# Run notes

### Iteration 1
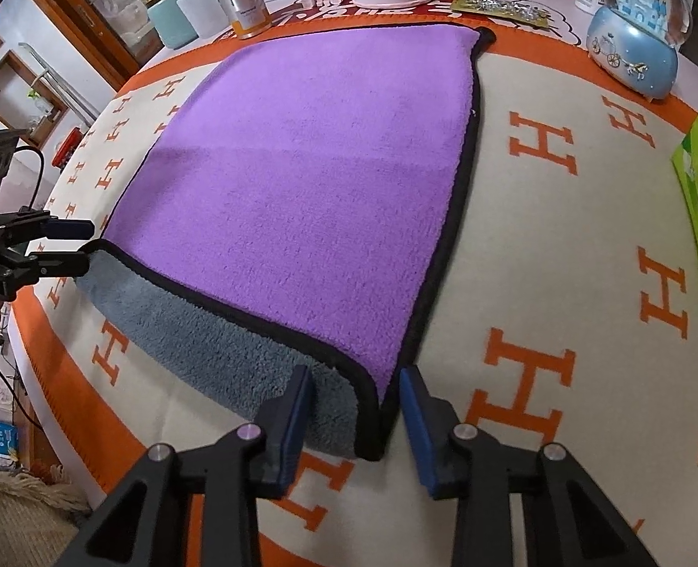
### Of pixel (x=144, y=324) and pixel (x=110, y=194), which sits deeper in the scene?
pixel (x=110, y=194)

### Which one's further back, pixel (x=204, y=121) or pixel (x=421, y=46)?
pixel (x=204, y=121)


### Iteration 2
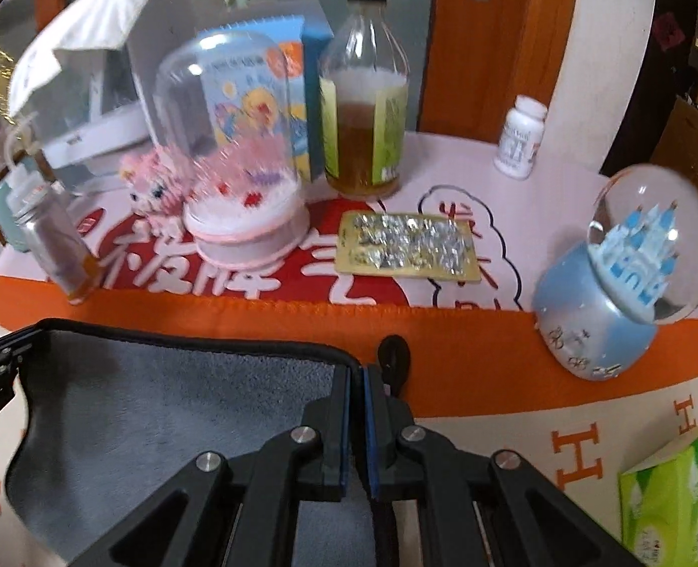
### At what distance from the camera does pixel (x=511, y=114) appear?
~28.4 centimetres

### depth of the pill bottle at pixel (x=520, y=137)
~28.9 centimetres

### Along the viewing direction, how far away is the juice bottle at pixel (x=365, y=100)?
~20.7 centimetres


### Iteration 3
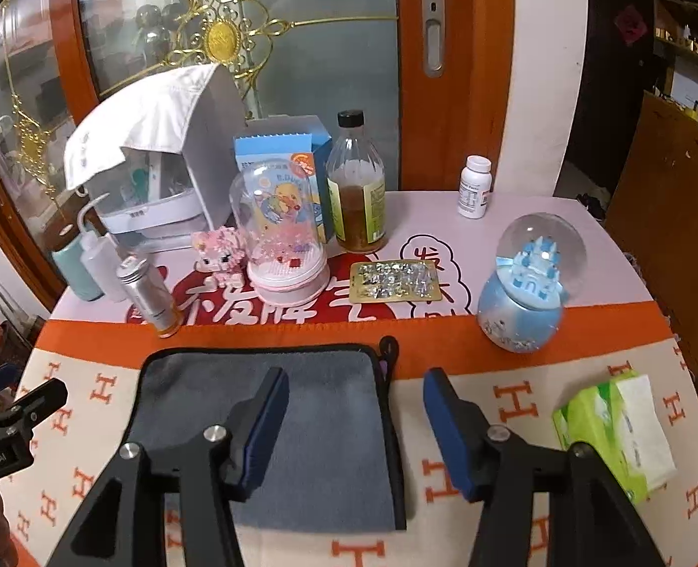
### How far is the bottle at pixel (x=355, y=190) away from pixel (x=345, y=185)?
~1.3 centimetres

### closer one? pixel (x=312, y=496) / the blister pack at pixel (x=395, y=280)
pixel (x=312, y=496)

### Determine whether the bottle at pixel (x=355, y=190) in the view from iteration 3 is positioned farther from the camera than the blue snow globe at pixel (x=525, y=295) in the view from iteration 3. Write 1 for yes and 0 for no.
1

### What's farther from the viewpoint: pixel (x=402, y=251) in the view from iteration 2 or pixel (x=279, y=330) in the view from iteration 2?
pixel (x=402, y=251) in the view from iteration 2

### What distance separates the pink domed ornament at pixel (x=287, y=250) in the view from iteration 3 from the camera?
~36.7 centimetres

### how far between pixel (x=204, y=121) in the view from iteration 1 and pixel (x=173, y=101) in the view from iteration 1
~12.7 centimetres

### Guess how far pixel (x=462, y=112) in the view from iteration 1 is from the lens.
~16.0 centimetres

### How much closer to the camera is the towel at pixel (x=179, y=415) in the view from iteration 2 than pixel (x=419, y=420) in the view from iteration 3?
12.1 centimetres

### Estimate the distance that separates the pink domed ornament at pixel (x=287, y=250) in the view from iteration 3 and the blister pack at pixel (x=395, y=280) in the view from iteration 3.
~14.2 centimetres

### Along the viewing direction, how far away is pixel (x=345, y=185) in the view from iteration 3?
~36.4 centimetres

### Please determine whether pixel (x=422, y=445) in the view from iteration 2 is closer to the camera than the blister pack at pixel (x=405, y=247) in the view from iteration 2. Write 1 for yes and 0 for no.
1

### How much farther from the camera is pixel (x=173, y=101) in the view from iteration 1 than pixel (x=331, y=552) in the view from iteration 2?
17.4 centimetres

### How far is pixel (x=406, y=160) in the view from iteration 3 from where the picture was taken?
~54.3 centimetres

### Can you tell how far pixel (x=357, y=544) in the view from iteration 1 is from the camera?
~10.6 centimetres

